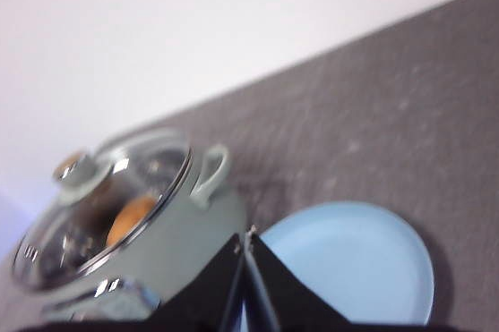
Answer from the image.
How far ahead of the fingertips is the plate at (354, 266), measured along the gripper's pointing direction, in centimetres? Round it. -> 20 centimetres forward.
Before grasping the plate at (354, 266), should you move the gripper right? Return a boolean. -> true
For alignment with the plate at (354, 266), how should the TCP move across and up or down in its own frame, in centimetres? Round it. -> 10 centimetres right / 15 centimetres down.
